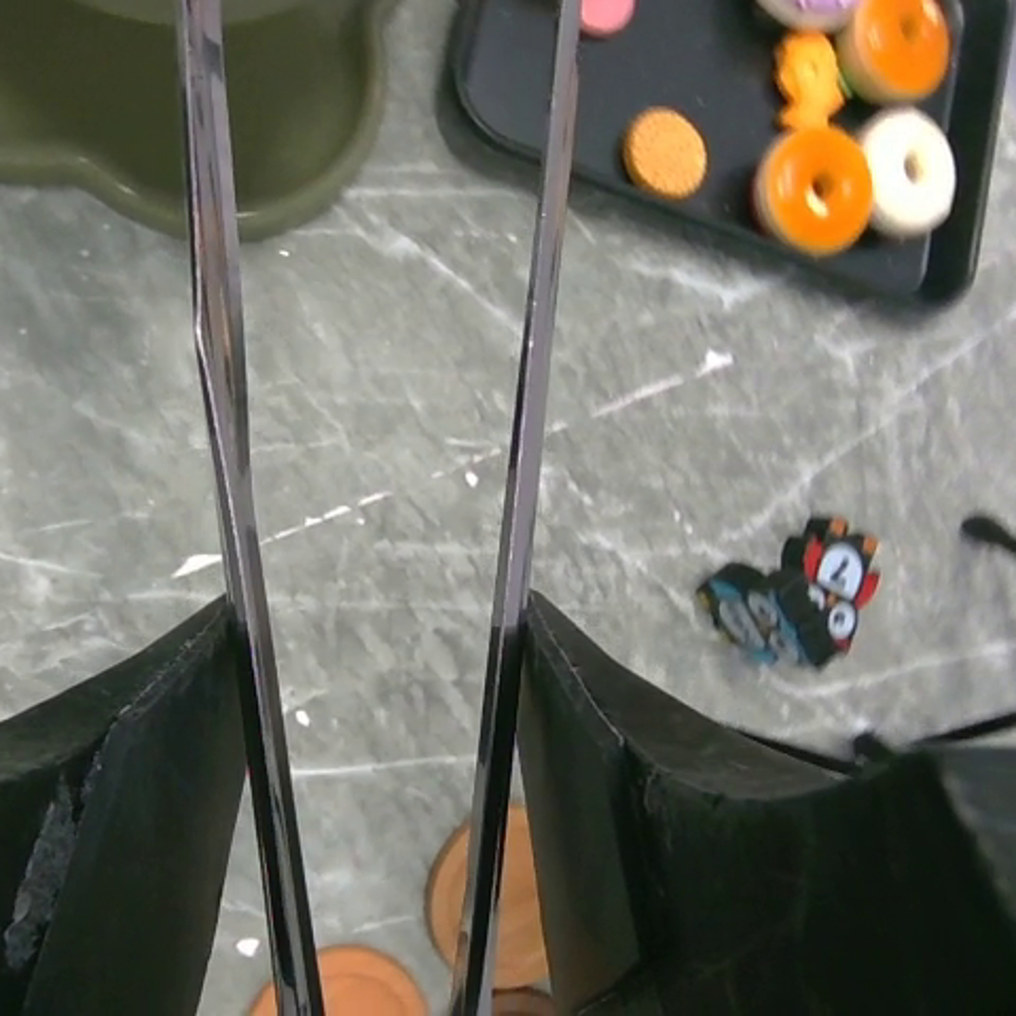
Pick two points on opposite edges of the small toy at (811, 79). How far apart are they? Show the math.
Actual size: about 3.6 cm
Edge pixels: (777, 81), (839, 78)
Size in the image = sqrt((839 - 777)^2 + (81 - 78)^2) = 62 px
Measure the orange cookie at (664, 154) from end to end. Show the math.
Actual size: about 4.8 cm
Edge pixels: (664, 109), (664, 195)
Size in the image = 195 - 109 = 86 px
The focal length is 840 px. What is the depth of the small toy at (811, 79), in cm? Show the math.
Depth = focal length * actual size / size in the image = 840 * 3.6 / 62 = 48.8 cm
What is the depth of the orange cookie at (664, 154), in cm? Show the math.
Depth = focal length * actual size / size in the image = 840 * 4.8 / 86 = 46.9 cm
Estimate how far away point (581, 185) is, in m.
0.45
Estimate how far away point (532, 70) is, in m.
0.44
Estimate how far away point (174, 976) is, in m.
0.10
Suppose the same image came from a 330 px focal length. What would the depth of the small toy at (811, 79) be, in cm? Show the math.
Depth = focal length * actual size / size in the image = 330 * 3.6 / 62 = 19.2 cm
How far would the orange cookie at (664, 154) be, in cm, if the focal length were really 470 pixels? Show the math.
Depth = focal length * actual size / size in the image = 470 * 4.8 / 86 = 26.2 cm
